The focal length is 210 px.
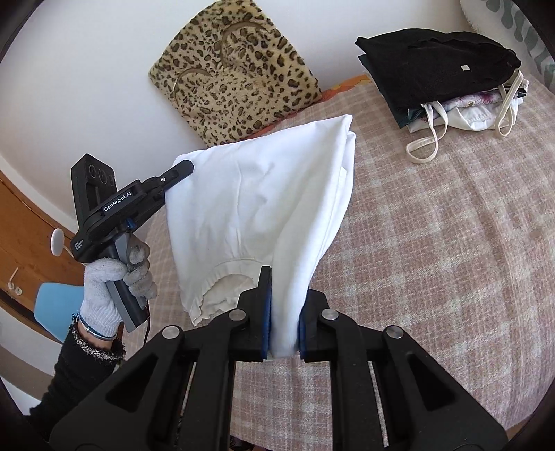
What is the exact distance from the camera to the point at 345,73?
435 mm

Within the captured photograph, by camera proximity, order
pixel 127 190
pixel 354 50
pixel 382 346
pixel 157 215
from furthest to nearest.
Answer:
1. pixel 157 215
2. pixel 354 50
3. pixel 127 190
4. pixel 382 346

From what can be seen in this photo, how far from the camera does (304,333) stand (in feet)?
0.234

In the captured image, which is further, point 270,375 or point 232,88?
point 232,88

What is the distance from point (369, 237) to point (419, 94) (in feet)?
0.623

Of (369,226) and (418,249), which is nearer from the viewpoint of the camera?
(418,249)

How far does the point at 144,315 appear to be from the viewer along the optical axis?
0.195 meters

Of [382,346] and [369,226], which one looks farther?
[369,226]

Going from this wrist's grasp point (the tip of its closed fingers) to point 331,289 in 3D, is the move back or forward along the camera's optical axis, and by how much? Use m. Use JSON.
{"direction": "forward", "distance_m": 0.076}

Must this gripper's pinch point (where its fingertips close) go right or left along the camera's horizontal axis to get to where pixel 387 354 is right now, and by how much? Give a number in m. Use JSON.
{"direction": "right", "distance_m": 0.036}

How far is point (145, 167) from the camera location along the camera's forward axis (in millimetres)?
735

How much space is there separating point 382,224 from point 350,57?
0.459 metres

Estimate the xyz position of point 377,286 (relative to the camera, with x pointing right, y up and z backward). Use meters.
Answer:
(0.093, -0.062, -0.179)

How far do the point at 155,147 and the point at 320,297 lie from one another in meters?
0.788

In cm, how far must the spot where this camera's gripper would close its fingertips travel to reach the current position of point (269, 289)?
3.1

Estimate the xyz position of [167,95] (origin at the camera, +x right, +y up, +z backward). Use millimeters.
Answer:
(-310, 346, -469)

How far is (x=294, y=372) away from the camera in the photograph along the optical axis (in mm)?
174

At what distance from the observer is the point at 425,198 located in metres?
0.188

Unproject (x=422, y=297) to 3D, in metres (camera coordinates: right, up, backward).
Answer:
(0.126, -0.068, -0.148)

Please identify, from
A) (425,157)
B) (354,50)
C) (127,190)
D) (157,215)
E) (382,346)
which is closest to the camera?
(382,346)

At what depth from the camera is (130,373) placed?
0.042m

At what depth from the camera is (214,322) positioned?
7.3 centimetres

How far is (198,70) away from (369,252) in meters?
0.549

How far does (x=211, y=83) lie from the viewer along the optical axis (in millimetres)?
440

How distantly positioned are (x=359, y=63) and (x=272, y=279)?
56.0 centimetres

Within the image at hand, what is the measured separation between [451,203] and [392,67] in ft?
0.661

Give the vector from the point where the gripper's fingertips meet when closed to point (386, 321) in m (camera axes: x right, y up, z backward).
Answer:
(0.094, -0.053, -0.028)
